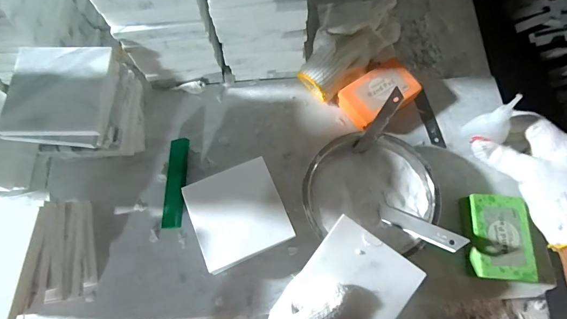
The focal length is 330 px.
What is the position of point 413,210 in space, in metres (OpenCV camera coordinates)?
(0.149, 0.059, 0.378)

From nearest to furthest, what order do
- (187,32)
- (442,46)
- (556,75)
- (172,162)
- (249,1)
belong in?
(249,1), (187,32), (172,162), (442,46), (556,75)

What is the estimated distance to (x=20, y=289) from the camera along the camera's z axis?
0.940 ft

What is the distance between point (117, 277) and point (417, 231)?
35.1cm

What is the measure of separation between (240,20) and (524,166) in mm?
328

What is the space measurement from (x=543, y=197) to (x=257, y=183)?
0.952 ft

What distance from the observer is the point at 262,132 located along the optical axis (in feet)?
1.45

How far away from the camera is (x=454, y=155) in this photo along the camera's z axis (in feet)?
1.40

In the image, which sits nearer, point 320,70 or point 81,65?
point 81,65

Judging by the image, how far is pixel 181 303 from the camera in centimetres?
37.9

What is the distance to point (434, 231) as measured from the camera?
35.4 centimetres

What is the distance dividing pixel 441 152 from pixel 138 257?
40.1 cm

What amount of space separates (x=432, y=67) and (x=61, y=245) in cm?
51.5

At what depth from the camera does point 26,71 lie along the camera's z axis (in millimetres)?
343

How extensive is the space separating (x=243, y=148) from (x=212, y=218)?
109 mm

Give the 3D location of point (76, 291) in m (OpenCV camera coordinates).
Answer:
(-0.218, 0.140, 0.345)

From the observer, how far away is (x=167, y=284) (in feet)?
1.26

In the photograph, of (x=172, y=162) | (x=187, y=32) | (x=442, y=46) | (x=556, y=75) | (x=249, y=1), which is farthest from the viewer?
(x=556, y=75)

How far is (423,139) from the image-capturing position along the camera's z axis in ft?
1.43

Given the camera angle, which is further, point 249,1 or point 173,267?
point 173,267

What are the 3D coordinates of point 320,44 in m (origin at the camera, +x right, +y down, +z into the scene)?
(0.049, -0.151, 0.440)

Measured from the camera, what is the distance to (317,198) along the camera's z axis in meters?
0.38

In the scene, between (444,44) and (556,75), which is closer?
(444,44)
